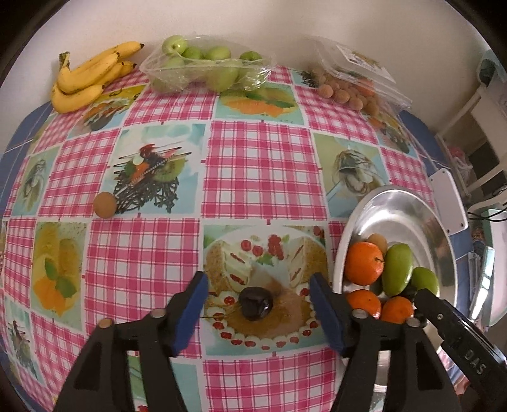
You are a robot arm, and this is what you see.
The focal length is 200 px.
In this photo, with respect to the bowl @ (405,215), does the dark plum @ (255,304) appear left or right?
left
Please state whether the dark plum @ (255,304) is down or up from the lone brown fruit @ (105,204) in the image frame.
down
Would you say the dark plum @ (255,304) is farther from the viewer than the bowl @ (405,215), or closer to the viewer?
closer
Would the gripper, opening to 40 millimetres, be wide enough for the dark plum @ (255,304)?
Yes.
